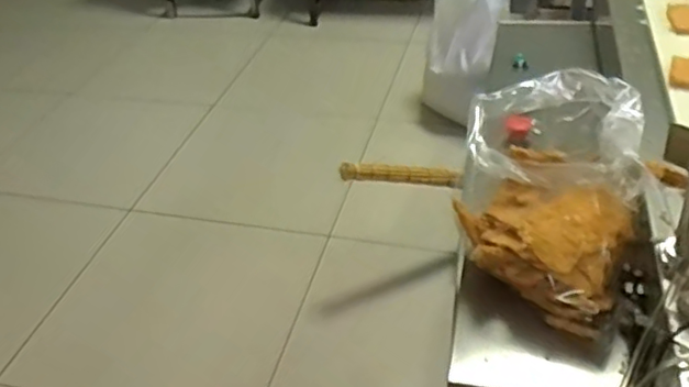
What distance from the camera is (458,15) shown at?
185.3 cm

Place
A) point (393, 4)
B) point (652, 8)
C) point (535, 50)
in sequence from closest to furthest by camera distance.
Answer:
1. point (652, 8)
2. point (535, 50)
3. point (393, 4)

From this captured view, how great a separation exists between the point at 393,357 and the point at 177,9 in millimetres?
1932

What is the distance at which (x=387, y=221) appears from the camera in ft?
6.05

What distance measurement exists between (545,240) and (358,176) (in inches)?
29.71

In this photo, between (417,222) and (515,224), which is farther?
(417,222)

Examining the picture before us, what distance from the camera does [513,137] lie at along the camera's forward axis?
0.95 m

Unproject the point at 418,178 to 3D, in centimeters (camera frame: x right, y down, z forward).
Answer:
(16.2, -3.4, 146.4)

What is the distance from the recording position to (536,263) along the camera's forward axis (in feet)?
2.24

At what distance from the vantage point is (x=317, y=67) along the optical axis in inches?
92.20

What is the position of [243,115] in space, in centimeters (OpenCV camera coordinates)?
(-32.7, -25.2, 213.4)

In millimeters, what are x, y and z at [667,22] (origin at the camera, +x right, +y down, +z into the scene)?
(473, -251, 972)

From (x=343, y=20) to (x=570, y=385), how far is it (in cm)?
218.2

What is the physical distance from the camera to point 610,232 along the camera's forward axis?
0.67 m

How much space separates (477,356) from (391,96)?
1580mm

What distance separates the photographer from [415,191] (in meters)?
1.84

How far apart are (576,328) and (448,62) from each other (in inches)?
53.31

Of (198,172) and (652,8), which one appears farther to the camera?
(198,172)

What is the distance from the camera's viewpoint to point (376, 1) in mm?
2758

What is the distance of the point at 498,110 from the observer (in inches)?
28.35

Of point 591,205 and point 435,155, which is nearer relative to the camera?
point 591,205

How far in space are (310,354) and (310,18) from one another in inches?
62.44

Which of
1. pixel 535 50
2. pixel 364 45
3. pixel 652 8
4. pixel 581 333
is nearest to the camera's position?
pixel 581 333
